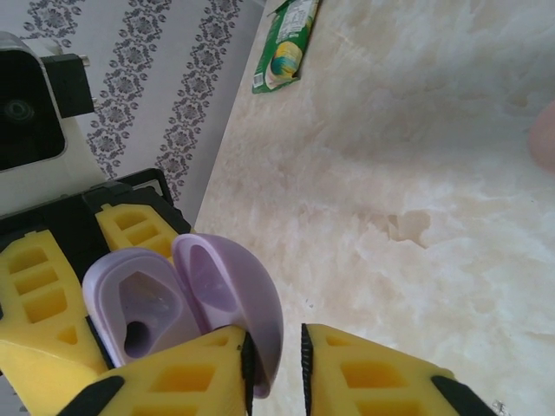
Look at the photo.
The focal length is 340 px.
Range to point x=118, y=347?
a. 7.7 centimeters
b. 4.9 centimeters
a
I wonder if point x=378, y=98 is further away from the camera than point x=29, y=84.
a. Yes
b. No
a
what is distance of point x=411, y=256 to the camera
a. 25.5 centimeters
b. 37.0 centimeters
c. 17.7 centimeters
a
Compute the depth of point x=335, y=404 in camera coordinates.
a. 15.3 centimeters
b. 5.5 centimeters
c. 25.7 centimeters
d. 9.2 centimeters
b
